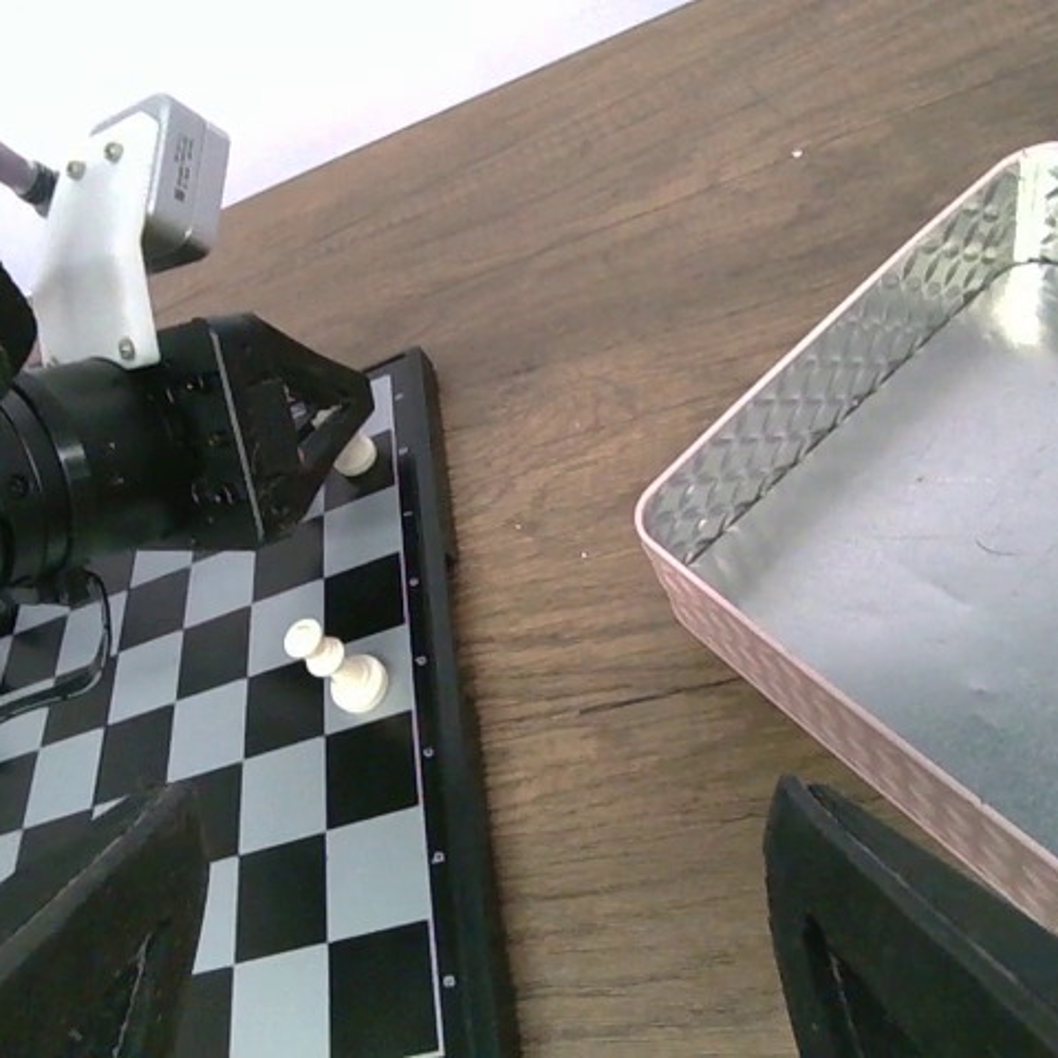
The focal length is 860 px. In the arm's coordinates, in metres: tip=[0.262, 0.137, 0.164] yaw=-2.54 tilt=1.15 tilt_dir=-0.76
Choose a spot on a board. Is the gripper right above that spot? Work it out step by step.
Board: pixel (349, 937)
Where the gripper would land: (746, 1030)
Offset right in the picture ≈ -0.101 m
Offset up in the picture ≈ 0.026 m
Picture right, in the arm's axes = (cos(yaw), sin(yaw)) = (cos(-2.54), sin(-2.54)) = (-0.824, -0.566)
Picture up, in the arm's axes = (-sin(yaw), cos(yaw)) = (0.566, -0.824)
Move = offset right × picture right + offset up × picture up = -0.101 × (-0.824, -0.566) + 0.026 × (0.566, -0.824) = (0.098, 0.036) m
New position = tip + move = (0.262, 0.137) + (0.098, 0.036) = (0.360, 0.173) m
Length of the move = √(0.098² + 0.036²) = 0.104 m
Lined up (within 0.02 m)? 0.104 ≥ 0.02, so no
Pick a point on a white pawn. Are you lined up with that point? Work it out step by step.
White pawn: pixel (358, 677)
Where the gripper would land: (746, 1030)
Offset right in the picture ≈ -0.098 m
Offset up in the picture ≈ 0.100 m
Picture right, in the arm's axes = (cos(yaw), sin(yaw)) = (cos(-2.54), sin(-2.54)) = (-0.824, -0.566)
Picture up, in the arm's axes = (-sin(yaw), cos(yaw)) = (0.566, -0.824)
Move = offset right × picture right + offset up × picture up = -0.098 × (-0.824, -0.566) + 0.100 × (0.566, -0.824) = (0.137, -0.027) m
New position = tip + move = (0.262, 0.137) + (0.137, -0.027) = (0.399, 0.110) m
Length of the move = √(0.137² + (-0.027)²) = 0.140 m
Lined up (within 0.02 m)? 0.140 ≥ 0.02, so no
